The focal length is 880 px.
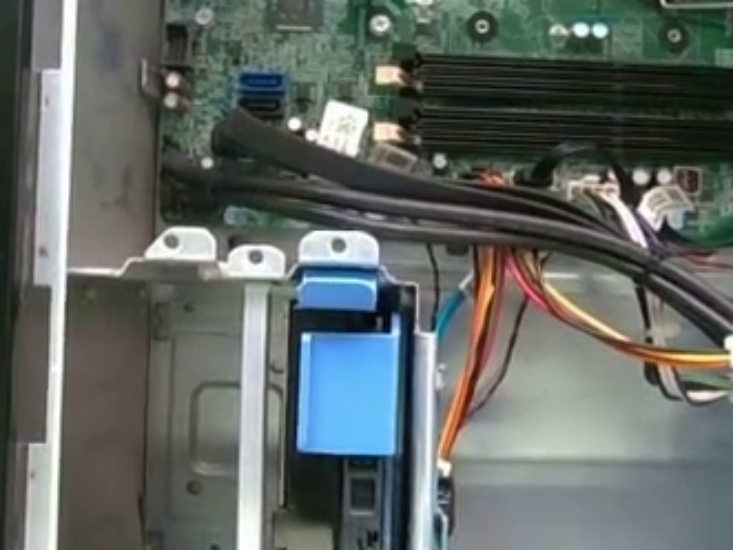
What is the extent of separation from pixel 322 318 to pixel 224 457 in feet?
0.556

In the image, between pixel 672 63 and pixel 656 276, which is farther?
pixel 672 63

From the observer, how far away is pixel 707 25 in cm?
33.1

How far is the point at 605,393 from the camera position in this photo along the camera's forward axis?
0.347 metres

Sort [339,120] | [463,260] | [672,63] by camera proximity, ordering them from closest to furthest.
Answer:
1. [339,120]
2. [463,260]
3. [672,63]

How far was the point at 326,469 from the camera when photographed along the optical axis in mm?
195

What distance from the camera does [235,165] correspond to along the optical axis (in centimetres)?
31.1

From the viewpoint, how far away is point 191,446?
1.137ft

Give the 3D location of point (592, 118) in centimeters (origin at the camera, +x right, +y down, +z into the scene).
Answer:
(8.5, -5.9, 32.5)

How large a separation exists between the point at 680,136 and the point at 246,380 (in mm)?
209

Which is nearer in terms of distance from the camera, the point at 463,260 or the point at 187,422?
the point at 463,260

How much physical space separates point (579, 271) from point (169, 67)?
176mm

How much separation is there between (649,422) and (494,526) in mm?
75

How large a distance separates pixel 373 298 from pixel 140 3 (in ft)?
0.583

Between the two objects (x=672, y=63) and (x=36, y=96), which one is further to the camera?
(x=672, y=63)

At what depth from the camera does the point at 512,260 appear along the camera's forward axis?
0.896 feet

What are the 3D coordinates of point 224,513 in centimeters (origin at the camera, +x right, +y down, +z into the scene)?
(-5.4, 9.2, 34.5)

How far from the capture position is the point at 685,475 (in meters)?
0.344

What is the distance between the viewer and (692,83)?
0.326 metres

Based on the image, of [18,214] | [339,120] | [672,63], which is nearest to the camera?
[18,214]

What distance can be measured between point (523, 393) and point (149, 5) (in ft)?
0.669

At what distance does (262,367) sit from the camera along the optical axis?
195 millimetres

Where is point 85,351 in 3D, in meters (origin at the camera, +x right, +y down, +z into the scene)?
(-0.085, 0.023, 0.274)
